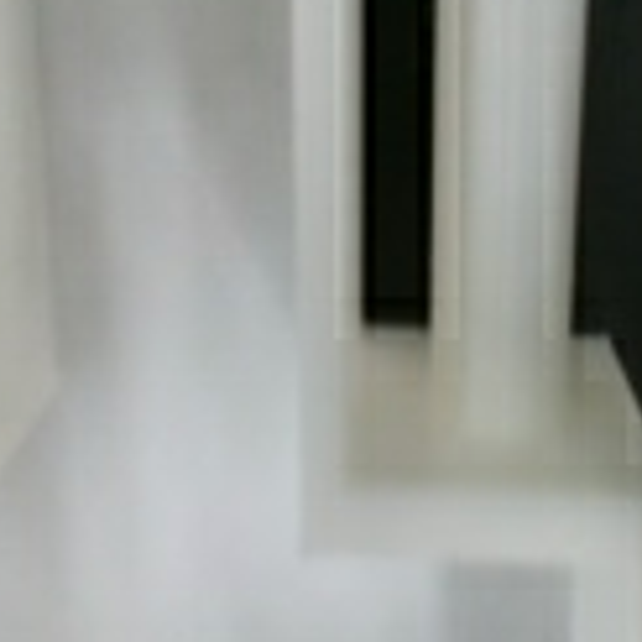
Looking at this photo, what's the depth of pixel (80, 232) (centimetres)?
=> 10.3cm
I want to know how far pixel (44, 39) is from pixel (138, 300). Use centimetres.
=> 2.0cm
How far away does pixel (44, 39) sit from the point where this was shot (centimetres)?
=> 10.0cm
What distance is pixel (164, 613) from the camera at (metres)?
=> 0.113m
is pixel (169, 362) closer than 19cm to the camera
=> Yes
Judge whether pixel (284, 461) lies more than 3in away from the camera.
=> Yes
